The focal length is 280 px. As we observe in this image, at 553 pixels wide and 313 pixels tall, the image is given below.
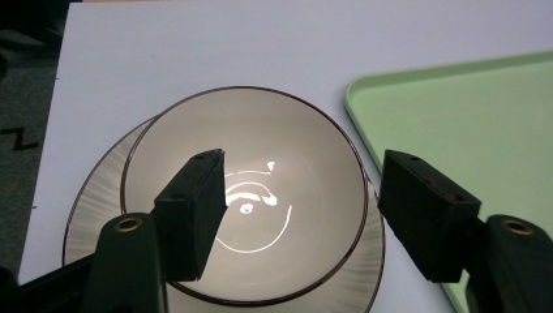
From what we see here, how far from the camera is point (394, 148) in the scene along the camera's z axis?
0.242 metres

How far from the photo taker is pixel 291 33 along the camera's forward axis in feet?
1.049

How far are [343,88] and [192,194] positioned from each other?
0.240m

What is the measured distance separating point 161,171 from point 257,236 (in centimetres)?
7.2

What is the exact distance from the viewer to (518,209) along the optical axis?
0.730 feet

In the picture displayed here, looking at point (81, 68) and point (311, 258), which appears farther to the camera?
point (81, 68)

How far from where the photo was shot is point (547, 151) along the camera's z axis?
25.8 centimetres

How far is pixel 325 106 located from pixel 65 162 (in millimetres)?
214

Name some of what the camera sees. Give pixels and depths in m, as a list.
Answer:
- plate [98,201]: 0.168 m
- bowl [261,171]: 0.206 m

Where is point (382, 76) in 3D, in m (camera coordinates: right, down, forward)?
(0.105, -0.080, 0.281)

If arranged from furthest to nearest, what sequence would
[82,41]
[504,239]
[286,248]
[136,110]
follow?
[82,41]
[136,110]
[286,248]
[504,239]

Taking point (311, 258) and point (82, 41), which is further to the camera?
point (82, 41)

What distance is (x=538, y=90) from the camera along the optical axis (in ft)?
1.014

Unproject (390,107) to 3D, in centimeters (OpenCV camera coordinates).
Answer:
(10.8, -4.7, 26.9)

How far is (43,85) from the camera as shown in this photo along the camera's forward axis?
0.938m

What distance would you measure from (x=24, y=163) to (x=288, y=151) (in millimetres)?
928

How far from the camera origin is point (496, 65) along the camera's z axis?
31.9 centimetres

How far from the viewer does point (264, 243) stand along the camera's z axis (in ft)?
0.592
